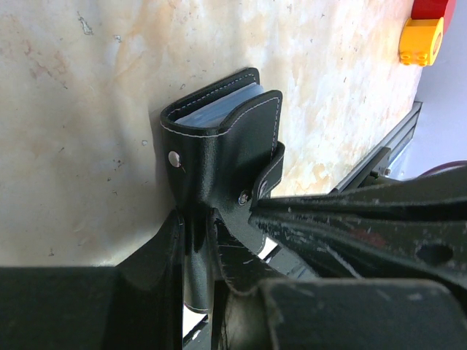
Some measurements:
Input: What's the fingertip-to-target distance if the target is the card holder at (225, 157)?
Output: 1.4 inches.
Input: What's the fingertip-to-target distance if the target is the yellow block at (422, 30)?
Output: 14.4 inches.
